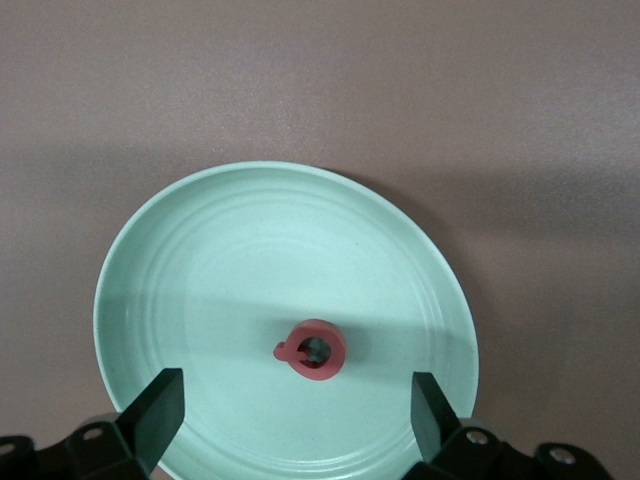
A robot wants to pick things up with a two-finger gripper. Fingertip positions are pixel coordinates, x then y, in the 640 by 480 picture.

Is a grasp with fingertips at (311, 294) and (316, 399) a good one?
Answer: Yes

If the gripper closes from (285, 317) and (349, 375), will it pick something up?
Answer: Yes

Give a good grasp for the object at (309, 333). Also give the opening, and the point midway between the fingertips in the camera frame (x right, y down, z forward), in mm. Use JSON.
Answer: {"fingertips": [[265, 323], [363, 367]], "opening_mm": 58, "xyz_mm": [-5, 55, 211]}

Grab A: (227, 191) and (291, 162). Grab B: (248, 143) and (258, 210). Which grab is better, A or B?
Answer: B

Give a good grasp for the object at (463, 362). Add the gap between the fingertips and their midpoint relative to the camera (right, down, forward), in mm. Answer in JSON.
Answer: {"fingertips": [[254, 139], [263, 214]], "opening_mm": 37, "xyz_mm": [-32, -33, 193]}

